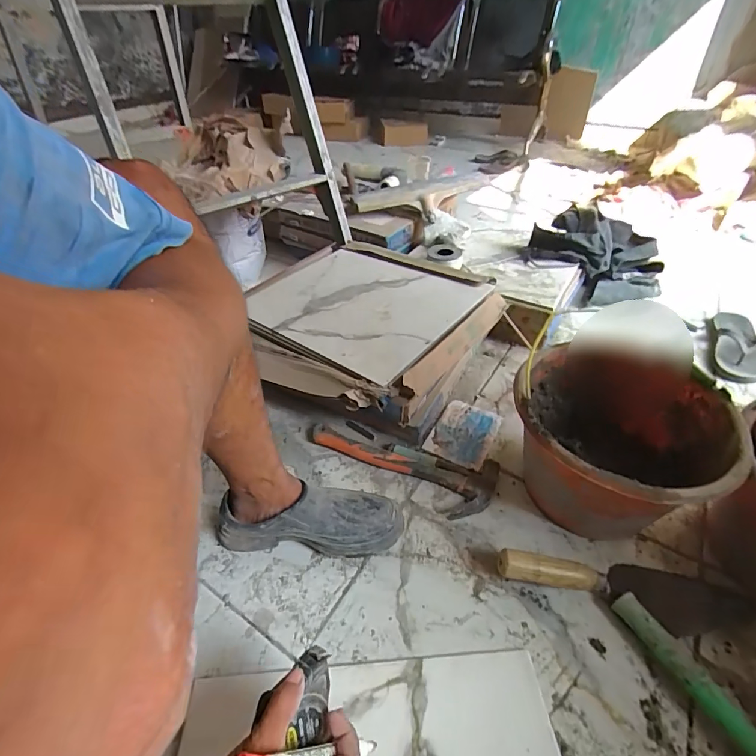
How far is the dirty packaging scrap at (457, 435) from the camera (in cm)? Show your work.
Edges: (477, 406), (451, 462)
Physical size across the view ≈ 11.6 cm
Size in pixels = √((477 - 451)² + (462 - 406)²) = 62 px
Focal length ≈ 410 px
Depth = focal length × physical size / size in pixels = 410 × 11.6 / 62 = 76.7 cm
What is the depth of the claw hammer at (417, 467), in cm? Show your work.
Edges: (307, 435), (499, 476)
Physical size across the view ≈ 34.0 cm
Size in pixels = √((499 - 307)² + (476 - 435)²) = 196 px
Depth = focal length × physical size / size in pixels = 410 × 34.0 / 196 = 71.1 cm
